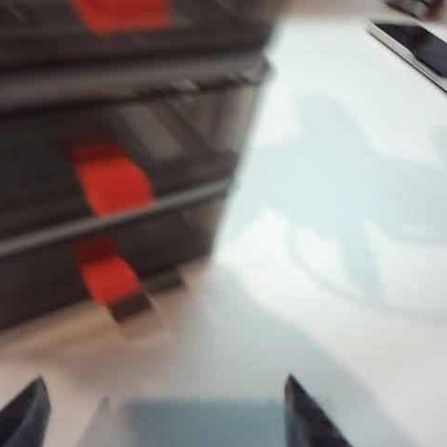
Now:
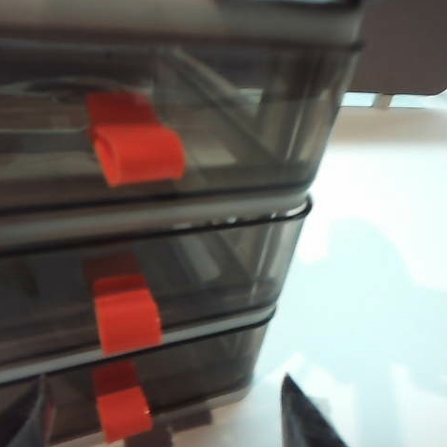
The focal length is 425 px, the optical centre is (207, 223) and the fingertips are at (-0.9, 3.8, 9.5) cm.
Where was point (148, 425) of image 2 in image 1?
[136, 288]
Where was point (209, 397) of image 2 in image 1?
[179, 265]
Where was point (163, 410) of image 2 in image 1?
[140, 278]
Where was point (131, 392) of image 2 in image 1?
[114, 260]
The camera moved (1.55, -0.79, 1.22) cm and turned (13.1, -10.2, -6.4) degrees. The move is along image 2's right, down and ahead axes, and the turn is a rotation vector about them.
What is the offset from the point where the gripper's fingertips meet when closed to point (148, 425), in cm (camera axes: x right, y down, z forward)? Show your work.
Match in image 1: (136, 288)
Lens distortion: small
Corrected for the turn = (136, 288) rotated by (-13.1, 10.2, 6.4) degrees = (198, 386)
Shift in x = 198 - 148 = 50 px
Pixels from centre = 198 - 207 = -9 px
Depth = (focal length * move right - pixels from centre * move ahead) / shift = (425 * 1.55 - (-9) * 1.22) / 50 = (658.75 - (-10.98)) / 50 = 669.73 / 50 = 13.4 cm
Right of the camera = (x - centre x) * depth / focal length = (148 - 207) * 13.4 / 425 = -1.9 cm
Down from the camera = (y - centre y) * depth / focal length = (425 - 223) * 13.4 / 425 = 6.4 cm
From the fingertips = (right, down, depth) - fingertips = (-1.9, 6.4, 13.4) - (-0.9, 3.8, 9.5) = (-1.0, 2.6, 3.9) cm
Is that point where the fingertips would close? no
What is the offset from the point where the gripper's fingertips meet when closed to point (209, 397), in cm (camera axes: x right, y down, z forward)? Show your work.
Match in image 1: (179, 265)
Lens distortion: small
Corrected for the turn = (179, 265) rotated by (-13.1, 10.2, 6.4) degrees = (245, 368)
Shift in x = 245 - 209 = 36 px
Pixels from centre = 245 - 207 = 38 px
Depth = (focal length * move right - pixels from centre * move ahead) / shift = (425 * 1.55 - 38 * 1.22) / 36 = (658.75 - 46.36) / 36 = 612.39 / 36 = 17.0 cm
Right of the camera = (x - centre x) * depth / focal length = (209 - 207) * 17.0 / 425 = 0.1 cm
Down from the camera = (y - centre y) * depth / focal length = (397 - 223) * 17.0 / 425 = 7.0 cm
From the fingertips = (right, down, depth) - fingertips = (0.1, 7.0, 17.0) - (-0.9, 3.8, 9.5) = (1.0, 3.2, 7.5) cm
Is that point where the fingertips would close? no
